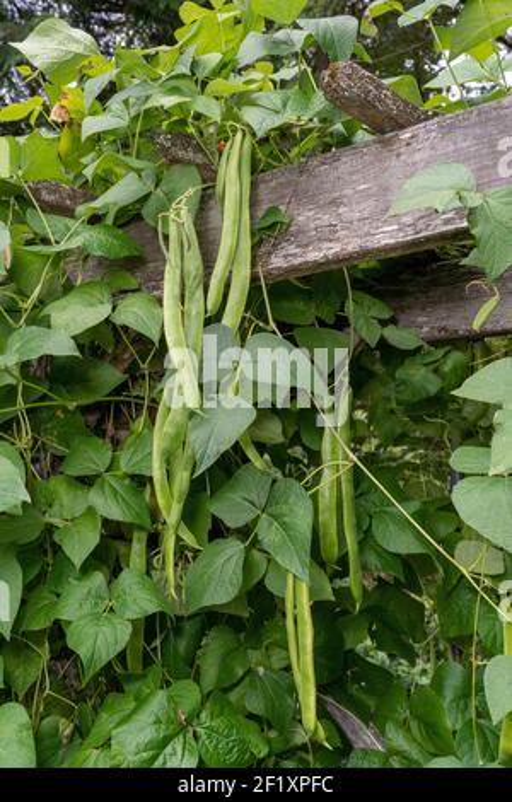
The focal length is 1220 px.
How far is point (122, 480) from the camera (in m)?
1.317
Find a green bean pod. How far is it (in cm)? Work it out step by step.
Position in the image: (350, 512)
Edges: (350, 391), (357, 608)
Apparent size = √((357 - 350)² + (608 - 391)²) = 217 px
Real size ≈ 23.2 cm
Distance = focal length × real size / apparent size = 1220 × 23.2 / 217 = 130.4 cm
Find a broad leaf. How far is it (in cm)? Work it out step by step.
Position in the image: (287, 526)
Edges: (284, 480), (292, 572)
Apparent size = √((292 - 284)² + (572 - 480)²) = 92 px
Real size ≈ 9.3 cm
Distance = focal length × real size / apparent size = 1220 × 9.3 / 92 = 123.3 cm
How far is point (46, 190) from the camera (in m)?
1.332
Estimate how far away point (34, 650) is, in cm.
135.1
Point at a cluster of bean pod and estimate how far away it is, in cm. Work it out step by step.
Position in the image: (183, 383)
Edges: (169, 591), (186, 205)
Apparent size = √((186 - 169)² + (591 - 205)²) = 386 px
Real size ≈ 39.2 cm
Distance = focal length × real size / apparent size = 1220 × 39.2 / 386 = 123.9 cm
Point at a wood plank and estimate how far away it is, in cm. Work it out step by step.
Position in the image: (369, 99)
Edges: (323, 72), (424, 122)
Apparent size = √((424 - 323)² + (122 - 72)²) = 113 px
Real size ≈ 10.5 cm
Distance = focal length × real size / apparent size = 1220 × 10.5 / 113 = 113.4 cm
